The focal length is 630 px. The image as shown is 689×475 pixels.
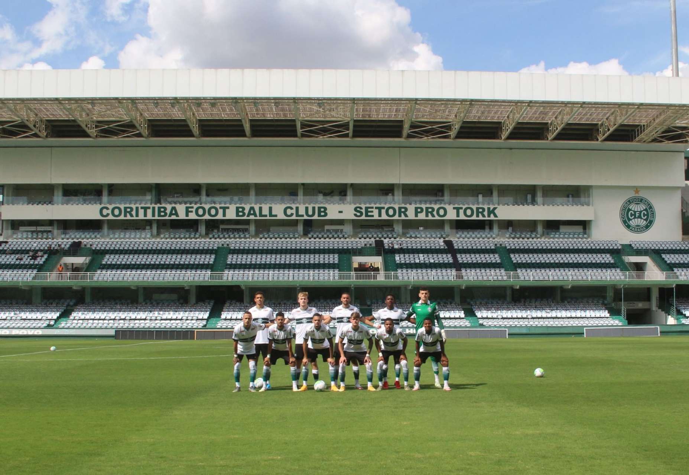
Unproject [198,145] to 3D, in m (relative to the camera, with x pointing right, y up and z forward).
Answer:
(-11.31, 7.16, 49.28)

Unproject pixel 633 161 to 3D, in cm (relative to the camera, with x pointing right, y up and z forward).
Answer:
(2328, 613, 5103)

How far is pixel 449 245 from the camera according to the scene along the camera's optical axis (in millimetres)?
49500

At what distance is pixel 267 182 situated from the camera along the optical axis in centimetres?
4991

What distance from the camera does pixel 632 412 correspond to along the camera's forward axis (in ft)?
35.8

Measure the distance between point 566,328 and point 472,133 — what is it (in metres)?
17.4

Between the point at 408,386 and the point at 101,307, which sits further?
the point at 101,307

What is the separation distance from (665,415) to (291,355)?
728 cm

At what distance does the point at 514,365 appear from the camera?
64.7 ft

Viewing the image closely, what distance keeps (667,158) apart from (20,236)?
52.5 metres

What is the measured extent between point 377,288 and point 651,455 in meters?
39.2

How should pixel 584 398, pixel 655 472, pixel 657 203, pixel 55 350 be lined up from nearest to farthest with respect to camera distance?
pixel 655 472 → pixel 584 398 → pixel 55 350 → pixel 657 203

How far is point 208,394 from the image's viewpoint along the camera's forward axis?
13500mm

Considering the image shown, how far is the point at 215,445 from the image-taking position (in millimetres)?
8562

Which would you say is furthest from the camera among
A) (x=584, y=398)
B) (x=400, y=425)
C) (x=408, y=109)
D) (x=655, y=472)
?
(x=408, y=109)

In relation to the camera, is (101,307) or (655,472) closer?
(655,472)

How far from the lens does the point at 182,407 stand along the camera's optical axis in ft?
38.6

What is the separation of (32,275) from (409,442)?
140 ft

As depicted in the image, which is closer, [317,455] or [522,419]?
[317,455]

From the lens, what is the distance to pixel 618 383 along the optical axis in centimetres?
1470

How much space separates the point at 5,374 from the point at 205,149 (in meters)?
33.5

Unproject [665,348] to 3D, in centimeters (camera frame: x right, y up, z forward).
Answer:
(1296, -448, 2561)

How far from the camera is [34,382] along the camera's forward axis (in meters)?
15.8
